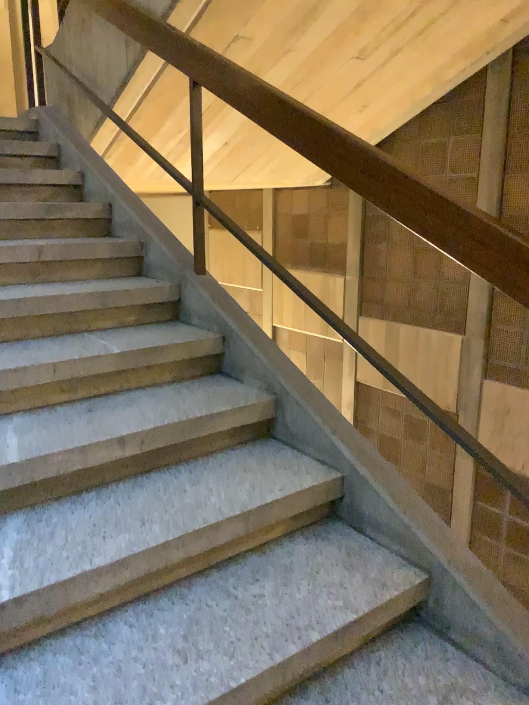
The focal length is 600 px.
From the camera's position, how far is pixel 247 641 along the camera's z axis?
4.28 feet

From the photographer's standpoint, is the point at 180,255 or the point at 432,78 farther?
the point at 432,78

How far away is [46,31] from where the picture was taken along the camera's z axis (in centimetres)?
342

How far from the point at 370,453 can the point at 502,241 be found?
29.6 inches

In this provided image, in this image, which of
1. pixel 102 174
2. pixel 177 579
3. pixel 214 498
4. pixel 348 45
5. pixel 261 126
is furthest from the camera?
pixel 348 45

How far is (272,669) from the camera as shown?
1.25 meters

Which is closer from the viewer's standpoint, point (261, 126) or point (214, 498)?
point (214, 498)

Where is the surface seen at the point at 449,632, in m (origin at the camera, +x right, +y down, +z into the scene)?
(0.47, 0.71, 1.53)

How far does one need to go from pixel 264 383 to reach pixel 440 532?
744 millimetres

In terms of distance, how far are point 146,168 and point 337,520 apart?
256cm

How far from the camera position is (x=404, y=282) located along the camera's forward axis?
15.3 ft

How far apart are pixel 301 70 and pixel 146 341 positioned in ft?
6.53

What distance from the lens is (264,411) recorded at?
77.8 inches

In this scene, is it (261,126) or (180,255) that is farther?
(180,255)

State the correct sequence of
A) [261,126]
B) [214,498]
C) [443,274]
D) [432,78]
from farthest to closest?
[443,274], [432,78], [261,126], [214,498]

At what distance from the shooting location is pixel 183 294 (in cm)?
236

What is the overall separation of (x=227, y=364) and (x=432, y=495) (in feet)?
10.0

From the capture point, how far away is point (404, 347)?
4.75 m

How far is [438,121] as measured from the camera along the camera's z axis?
13.8 ft

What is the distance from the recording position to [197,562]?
151 centimetres

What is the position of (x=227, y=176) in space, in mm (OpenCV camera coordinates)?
(-253, -1220, 4122)

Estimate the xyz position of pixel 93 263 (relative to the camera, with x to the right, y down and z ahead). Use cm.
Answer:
(-72, -38, 252)

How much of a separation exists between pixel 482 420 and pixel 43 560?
3.47 m
